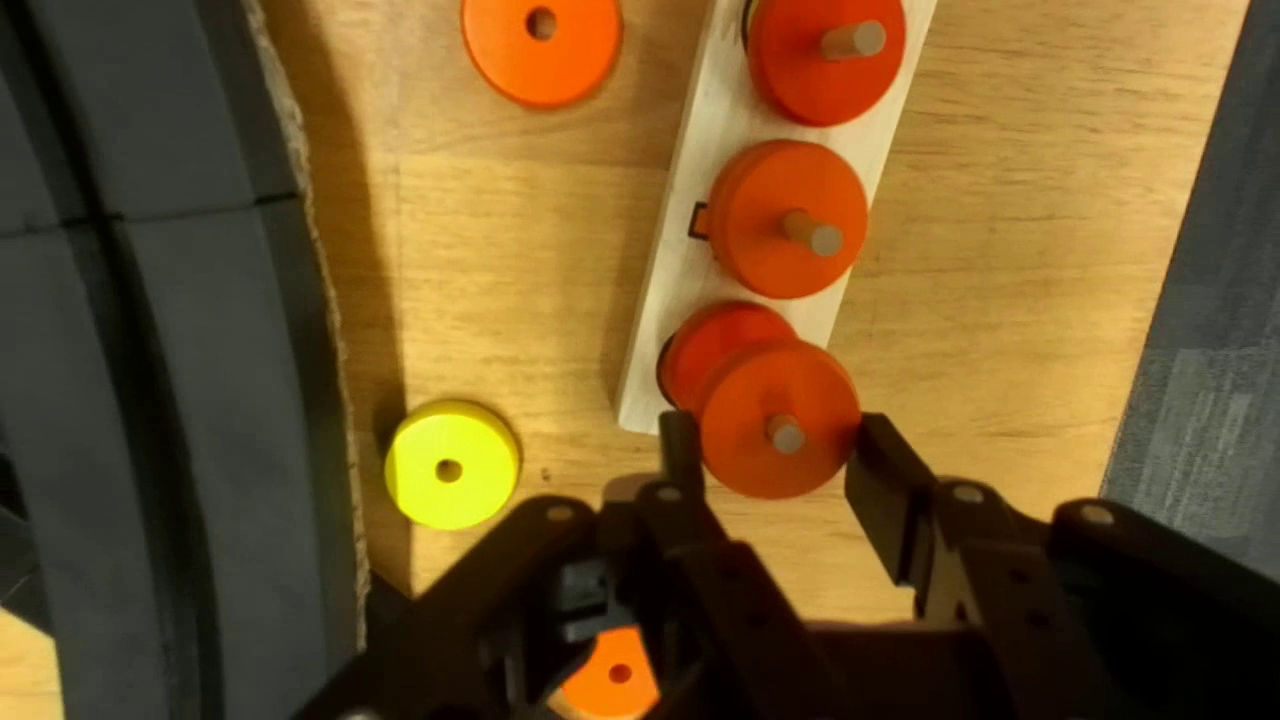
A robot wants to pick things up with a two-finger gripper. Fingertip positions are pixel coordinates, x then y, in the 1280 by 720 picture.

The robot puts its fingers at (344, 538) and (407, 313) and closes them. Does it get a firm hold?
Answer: No

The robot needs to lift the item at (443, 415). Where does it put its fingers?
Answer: [[353, 439], [553, 475]]

